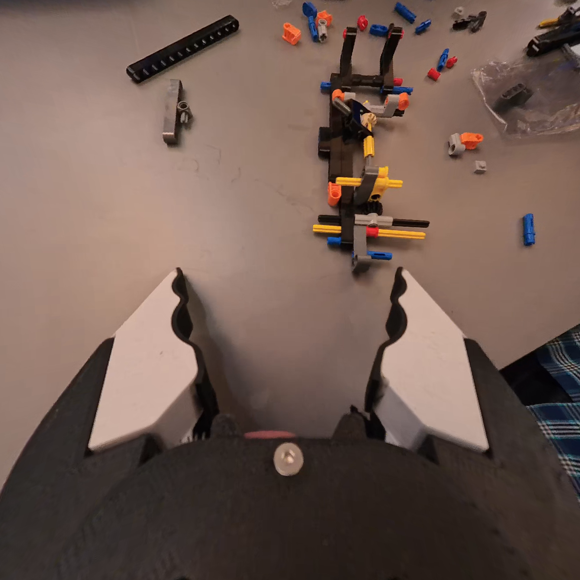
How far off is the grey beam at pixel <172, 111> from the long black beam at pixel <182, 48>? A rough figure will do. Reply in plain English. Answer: The long black beam at pixel <182, 48> and the grey beam at pixel <172, 111> are 65 millimetres apart.
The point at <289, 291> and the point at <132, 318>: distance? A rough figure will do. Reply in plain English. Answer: Going straight from the point at <289, 291> to the point at <132, 318> covers 83 millimetres.
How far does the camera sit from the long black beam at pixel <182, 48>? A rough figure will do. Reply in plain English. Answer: From the lens, the long black beam at pixel <182, 48> is about 189 millimetres away.
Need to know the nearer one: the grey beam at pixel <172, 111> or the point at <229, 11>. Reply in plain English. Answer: Measured from the camera, the closer of the grey beam at pixel <172, 111> and the point at <229, 11> is the grey beam at pixel <172, 111>.
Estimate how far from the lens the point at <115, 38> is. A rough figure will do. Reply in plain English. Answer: The point at <115, 38> lies at roughly 194 millimetres from the camera.
